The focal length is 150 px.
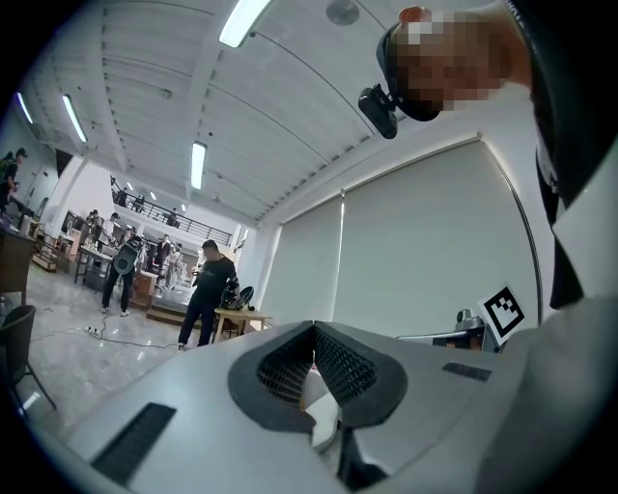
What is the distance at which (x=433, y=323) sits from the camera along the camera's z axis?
0.792 meters

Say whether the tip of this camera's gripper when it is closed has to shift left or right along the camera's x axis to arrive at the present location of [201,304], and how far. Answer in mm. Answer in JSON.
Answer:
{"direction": "left", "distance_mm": 1443}

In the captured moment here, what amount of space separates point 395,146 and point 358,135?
43.8 centimetres

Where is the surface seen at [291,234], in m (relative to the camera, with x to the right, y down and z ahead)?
(-0.382, -0.249, 2.729)

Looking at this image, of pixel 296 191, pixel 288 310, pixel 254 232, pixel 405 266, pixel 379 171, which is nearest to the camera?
pixel 405 266

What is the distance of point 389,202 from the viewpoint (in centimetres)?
137.8

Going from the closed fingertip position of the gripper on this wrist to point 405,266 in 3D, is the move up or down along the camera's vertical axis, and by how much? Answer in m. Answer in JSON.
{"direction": "down", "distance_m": 0.104}

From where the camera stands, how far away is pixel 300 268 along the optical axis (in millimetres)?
2174

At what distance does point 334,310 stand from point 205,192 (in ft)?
11.995

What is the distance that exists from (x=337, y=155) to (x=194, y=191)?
3.362 meters

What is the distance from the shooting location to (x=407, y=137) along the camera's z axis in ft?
3.842

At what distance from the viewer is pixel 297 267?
2226 millimetres

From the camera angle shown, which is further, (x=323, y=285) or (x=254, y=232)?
(x=254, y=232)

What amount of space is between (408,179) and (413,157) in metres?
0.246

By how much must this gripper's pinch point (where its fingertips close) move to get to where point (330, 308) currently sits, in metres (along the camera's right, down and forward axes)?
(0.205, 0.613, 1.423)

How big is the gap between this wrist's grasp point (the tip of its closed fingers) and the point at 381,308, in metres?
1.273

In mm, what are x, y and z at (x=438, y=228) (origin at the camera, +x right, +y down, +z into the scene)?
(1028, -161, 952)

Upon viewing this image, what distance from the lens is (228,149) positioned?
1.745 m

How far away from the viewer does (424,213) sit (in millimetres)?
1071

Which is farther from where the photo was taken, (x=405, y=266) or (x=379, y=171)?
(x=379, y=171)

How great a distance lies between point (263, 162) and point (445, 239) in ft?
7.995

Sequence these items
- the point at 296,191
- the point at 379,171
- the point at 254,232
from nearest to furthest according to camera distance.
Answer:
1. the point at 379,171
2. the point at 296,191
3. the point at 254,232

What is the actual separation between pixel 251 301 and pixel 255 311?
58.3 cm

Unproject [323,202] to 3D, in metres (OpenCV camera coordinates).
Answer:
(0.184, -0.727, 2.237)

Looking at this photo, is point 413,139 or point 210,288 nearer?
point 413,139

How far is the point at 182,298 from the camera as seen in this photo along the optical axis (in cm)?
326.7

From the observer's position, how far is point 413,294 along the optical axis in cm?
97.2
